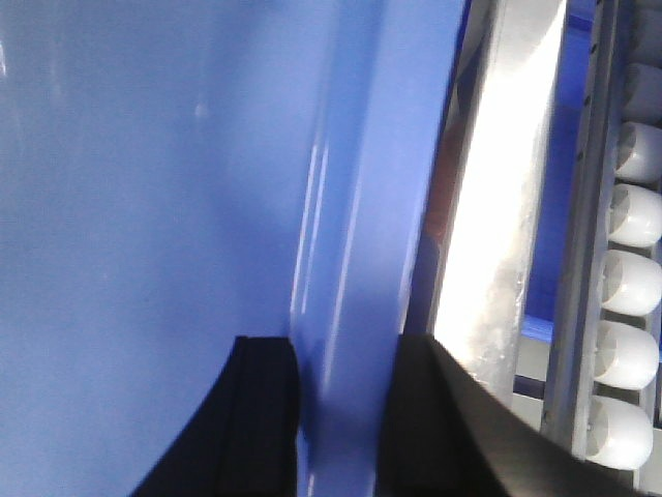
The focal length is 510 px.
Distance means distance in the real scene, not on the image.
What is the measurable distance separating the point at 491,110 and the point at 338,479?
0.583 ft

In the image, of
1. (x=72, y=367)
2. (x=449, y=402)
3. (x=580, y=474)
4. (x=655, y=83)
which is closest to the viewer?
(x=580, y=474)

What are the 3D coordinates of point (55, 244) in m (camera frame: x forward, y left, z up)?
(0.166, 0.088, -0.004)

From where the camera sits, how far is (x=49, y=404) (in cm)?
16.4

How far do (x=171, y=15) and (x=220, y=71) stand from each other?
0.025m

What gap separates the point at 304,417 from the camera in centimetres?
10.6

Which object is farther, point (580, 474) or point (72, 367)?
point (72, 367)

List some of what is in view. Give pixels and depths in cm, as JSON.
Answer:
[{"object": "steel rail", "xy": [506, 208], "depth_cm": 21.9}]

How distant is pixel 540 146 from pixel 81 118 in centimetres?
18.3

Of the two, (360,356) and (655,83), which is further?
(655,83)

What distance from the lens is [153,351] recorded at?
168 mm

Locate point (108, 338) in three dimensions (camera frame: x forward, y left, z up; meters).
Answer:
(0.167, 0.071, -0.034)

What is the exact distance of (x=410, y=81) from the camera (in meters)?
0.102

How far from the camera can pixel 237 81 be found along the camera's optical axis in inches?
6.95

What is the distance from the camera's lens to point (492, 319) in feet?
0.690

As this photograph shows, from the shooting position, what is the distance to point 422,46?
0.103 metres

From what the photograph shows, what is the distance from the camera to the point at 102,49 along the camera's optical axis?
171 mm

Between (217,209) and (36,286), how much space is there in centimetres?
6.2
